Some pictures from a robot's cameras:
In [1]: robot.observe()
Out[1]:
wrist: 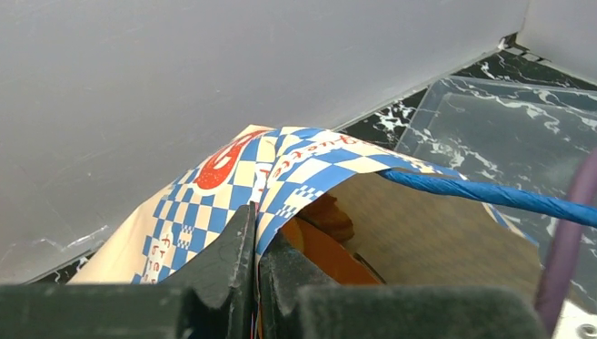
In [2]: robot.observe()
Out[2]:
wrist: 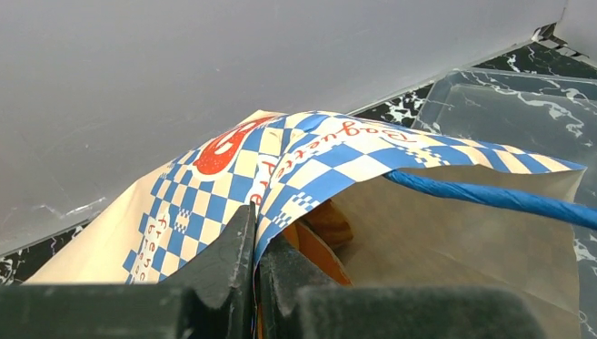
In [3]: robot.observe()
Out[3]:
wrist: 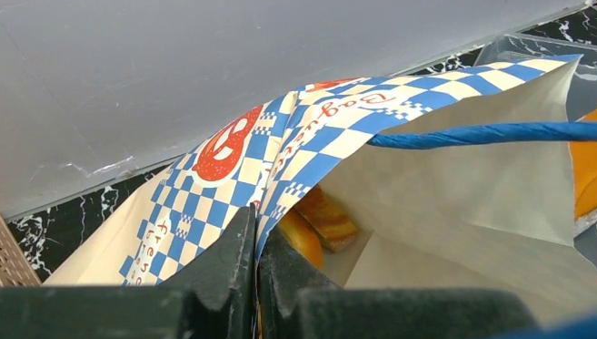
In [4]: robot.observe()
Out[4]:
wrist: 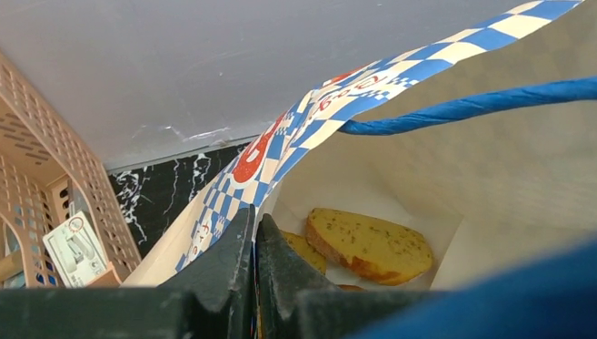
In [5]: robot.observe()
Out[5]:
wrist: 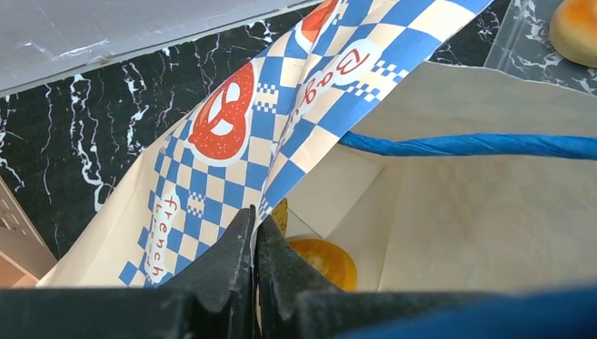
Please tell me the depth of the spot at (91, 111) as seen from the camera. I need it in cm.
40.5

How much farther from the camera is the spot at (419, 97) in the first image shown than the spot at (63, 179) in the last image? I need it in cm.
25.1

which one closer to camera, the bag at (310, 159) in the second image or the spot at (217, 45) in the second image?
bag at (310, 159) in the second image

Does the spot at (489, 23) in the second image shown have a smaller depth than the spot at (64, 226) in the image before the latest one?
no

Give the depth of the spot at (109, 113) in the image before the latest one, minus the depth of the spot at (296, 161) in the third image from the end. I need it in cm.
37.9

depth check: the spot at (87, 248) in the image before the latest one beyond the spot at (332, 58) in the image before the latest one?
no

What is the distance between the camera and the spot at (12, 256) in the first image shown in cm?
47.7

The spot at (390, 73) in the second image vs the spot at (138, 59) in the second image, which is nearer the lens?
spot at (138, 59) in the second image

